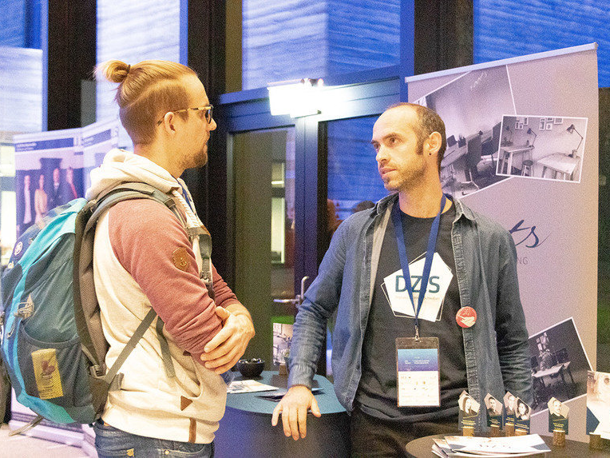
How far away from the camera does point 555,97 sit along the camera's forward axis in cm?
320

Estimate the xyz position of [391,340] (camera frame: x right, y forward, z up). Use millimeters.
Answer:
(264, 2071, -341)

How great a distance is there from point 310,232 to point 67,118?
273 centimetres

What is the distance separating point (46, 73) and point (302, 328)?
15.2 feet

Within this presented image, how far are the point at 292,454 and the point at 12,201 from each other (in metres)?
4.23

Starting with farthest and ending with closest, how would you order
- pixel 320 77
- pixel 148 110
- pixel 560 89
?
1. pixel 320 77
2. pixel 560 89
3. pixel 148 110

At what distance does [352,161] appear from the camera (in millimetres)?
4526

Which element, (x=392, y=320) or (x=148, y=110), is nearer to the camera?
(x=148, y=110)

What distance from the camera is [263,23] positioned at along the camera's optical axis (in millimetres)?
5255

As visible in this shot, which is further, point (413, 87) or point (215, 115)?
point (215, 115)

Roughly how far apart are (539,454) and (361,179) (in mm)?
3037

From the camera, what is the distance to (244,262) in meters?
5.36

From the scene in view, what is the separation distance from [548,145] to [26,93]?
186 inches

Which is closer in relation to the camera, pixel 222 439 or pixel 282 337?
pixel 222 439

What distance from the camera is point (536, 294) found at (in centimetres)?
325

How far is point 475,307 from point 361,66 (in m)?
2.82

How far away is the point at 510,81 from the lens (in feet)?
10.9

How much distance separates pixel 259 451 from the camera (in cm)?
252

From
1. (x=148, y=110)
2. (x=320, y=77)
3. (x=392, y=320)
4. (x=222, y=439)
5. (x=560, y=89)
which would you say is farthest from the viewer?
(x=320, y=77)

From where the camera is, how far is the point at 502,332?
220 centimetres

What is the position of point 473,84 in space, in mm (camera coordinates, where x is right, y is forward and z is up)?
(855, 3440, 732)

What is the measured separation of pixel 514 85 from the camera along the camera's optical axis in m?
3.30

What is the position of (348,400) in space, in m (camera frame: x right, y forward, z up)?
(0.13, 2.09, -0.53)
